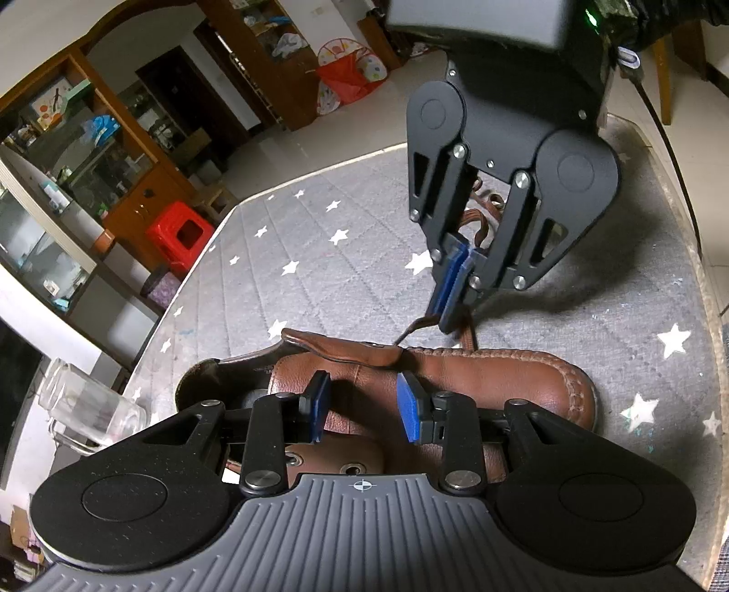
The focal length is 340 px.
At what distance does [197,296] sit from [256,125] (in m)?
4.847

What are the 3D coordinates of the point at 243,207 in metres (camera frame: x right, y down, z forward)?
(-0.226, -0.175, 0.608)

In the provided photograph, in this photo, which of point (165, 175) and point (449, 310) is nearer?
point (449, 310)

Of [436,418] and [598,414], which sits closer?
[436,418]

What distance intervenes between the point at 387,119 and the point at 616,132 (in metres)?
2.481

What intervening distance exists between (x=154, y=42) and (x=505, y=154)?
5094 millimetres

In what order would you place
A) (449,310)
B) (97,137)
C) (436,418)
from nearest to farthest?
(436,418), (449,310), (97,137)

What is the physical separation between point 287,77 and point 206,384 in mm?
3917

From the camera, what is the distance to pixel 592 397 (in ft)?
0.394

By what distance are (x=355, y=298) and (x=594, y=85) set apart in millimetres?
244

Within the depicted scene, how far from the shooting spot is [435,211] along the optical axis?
0.174 metres

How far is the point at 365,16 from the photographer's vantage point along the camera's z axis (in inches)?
121.47

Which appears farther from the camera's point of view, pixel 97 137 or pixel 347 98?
pixel 347 98

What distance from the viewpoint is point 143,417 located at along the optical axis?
35.1 cm

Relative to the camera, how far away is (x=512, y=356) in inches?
5.99

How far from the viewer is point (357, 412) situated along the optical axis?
14.4 centimetres

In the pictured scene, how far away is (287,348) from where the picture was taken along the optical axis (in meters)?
0.176

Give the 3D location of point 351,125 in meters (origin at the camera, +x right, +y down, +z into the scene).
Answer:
(-0.100, -1.541, 2.736)

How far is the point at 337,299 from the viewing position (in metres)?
0.308

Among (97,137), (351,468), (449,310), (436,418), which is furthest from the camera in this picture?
(97,137)

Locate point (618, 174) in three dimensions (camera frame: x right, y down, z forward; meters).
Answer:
(0.099, -0.049, 0.098)

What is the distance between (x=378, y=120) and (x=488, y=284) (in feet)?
8.974

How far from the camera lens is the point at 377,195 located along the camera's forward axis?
0.389 meters
